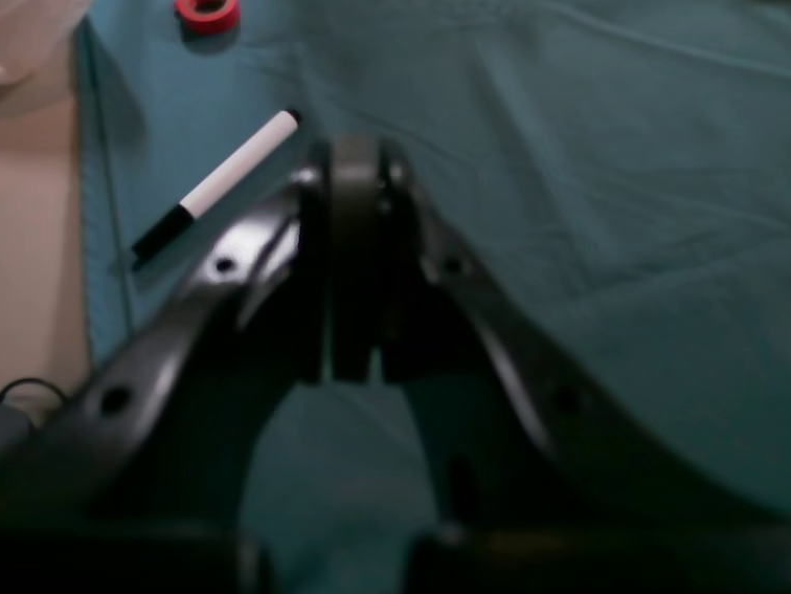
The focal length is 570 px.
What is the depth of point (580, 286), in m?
0.341
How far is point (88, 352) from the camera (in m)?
0.327
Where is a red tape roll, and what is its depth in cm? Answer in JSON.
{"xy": [207, 4], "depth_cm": 46.1}
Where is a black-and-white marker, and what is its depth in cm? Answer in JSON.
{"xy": [216, 183], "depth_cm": 36.9}
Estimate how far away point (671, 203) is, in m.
0.367
